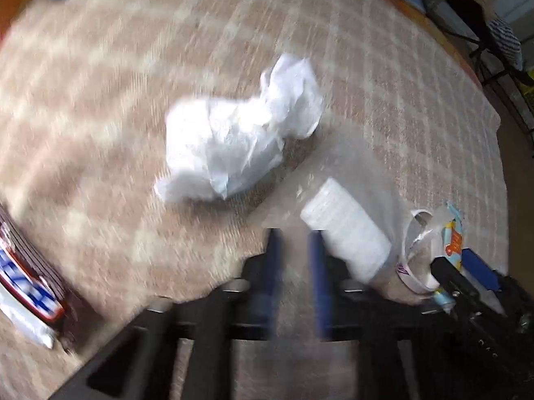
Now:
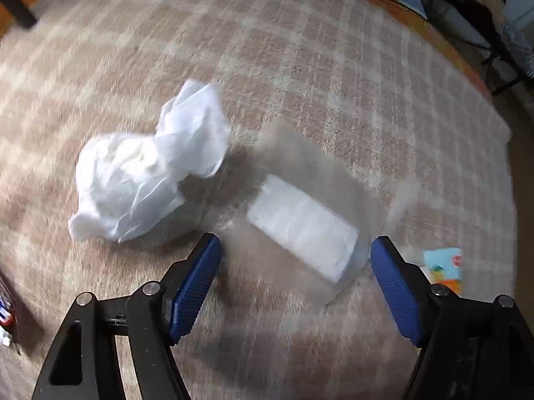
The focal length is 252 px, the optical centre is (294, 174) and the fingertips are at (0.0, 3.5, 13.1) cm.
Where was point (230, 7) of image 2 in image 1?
out of view
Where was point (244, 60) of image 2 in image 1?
[297, 46]
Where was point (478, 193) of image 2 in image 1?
[477, 170]
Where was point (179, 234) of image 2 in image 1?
[260, 196]
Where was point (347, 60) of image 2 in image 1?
[374, 51]
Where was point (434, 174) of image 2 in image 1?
[444, 151]
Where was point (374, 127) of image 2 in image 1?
[398, 109]
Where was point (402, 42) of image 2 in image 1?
[412, 36]
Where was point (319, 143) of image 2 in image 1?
[362, 119]
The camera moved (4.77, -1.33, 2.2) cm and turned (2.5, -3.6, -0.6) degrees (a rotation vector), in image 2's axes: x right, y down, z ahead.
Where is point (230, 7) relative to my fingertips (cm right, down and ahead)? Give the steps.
Same point in image 1: out of view, so can't triangulate
Depth ~ 16.4 cm
Right of the camera ~ -5.1 cm
Down from the camera ~ -13.3 cm
From the fingertips = (right, down, depth) - fingertips = (-5.1, -13.3, 16.4) - (0.0, 3.5, 13.1) = (-5.1, -16.8, 3.3) cm
Is that point where the fingertips would close? no
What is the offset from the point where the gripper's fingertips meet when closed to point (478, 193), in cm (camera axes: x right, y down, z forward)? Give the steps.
Same point in image 1: (477, 170)
Lens distortion: too large to triangulate
Depth ~ 23.6 cm
Right of the camera ~ 21.5 cm
Down from the camera ~ 2.3 cm
From the fingertips = (right, down, depth) - fingertips = (21.5, 2.3, 23.6) - (0.0, 3.5, 13.1) = (21.5, -1.2, 10.5) cm
Is that point where the fingertips would close? no
